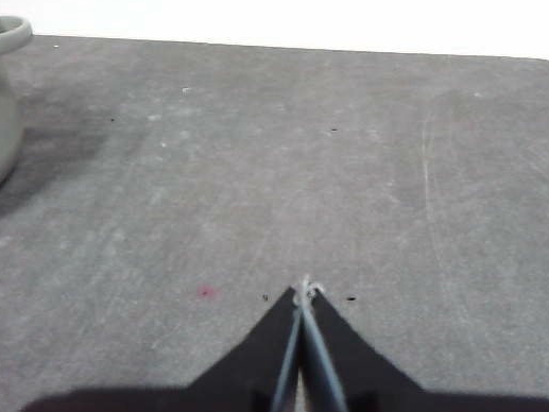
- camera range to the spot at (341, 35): 70 cm
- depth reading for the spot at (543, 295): 29 cm
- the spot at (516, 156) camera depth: 44 cm
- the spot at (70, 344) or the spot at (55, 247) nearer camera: the spot at (70, 344)
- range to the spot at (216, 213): 36 cm
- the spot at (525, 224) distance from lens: 35 cm
